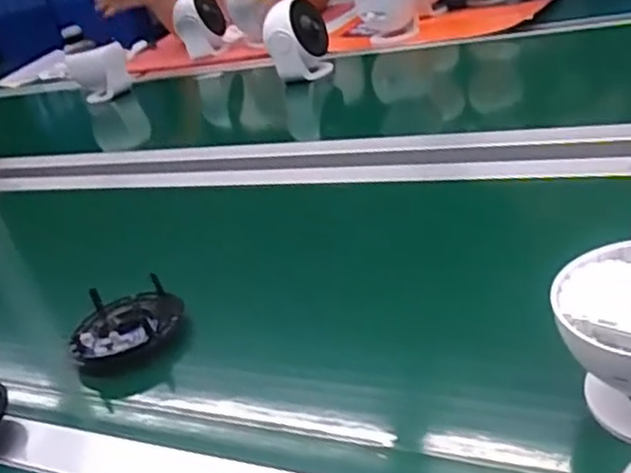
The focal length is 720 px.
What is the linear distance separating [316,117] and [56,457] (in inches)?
30.31

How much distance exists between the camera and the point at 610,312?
409mm

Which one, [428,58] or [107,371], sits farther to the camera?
[428,58]

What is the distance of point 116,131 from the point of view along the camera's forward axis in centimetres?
148.5

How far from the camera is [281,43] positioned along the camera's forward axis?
3.862ft

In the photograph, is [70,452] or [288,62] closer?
[288,62]

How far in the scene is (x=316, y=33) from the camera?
119.8 centimetres

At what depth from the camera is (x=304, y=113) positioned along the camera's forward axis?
1.25 m

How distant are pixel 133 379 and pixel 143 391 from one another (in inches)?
0.55

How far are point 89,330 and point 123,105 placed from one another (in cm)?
92.7

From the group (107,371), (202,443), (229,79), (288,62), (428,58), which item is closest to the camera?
(202,443)

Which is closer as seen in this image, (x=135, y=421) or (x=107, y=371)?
(x=135, y=421)

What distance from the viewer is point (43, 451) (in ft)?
4.30

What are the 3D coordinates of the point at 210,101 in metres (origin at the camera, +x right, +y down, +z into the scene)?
(-0.221, -0.285, 1.526)

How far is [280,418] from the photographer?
1.648 feet

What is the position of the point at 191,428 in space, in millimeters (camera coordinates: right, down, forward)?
(-89, 137, 522)

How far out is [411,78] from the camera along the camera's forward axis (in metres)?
1.34

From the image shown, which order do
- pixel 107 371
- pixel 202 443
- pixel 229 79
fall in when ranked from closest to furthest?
pixel 202 443
pixel 107 371
pixel 229 79

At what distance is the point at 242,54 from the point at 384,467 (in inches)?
48.37

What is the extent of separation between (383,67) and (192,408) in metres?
0.93

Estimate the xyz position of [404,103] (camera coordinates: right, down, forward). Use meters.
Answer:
(0.167, -0.251, 1.354)

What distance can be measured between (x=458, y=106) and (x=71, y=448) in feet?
3.29

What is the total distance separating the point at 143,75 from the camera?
4.884 ft
